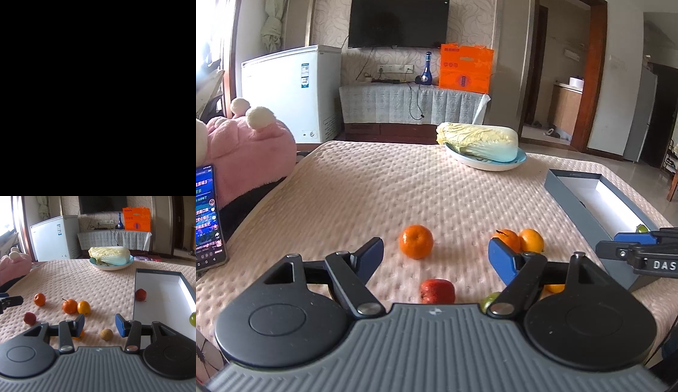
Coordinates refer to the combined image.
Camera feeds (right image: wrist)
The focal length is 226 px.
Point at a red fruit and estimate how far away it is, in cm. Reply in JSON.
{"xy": [437, 291], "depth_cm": 19.0}
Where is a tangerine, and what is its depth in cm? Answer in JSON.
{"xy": [416, 241], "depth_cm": 24.6}
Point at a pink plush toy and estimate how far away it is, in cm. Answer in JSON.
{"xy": [247, 150], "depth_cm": 27.6}
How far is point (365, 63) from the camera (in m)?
1.859
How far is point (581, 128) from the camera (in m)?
2.312
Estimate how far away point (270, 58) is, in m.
1.173
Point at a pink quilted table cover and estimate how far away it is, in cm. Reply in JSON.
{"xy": [383, 187], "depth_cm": 39.6}
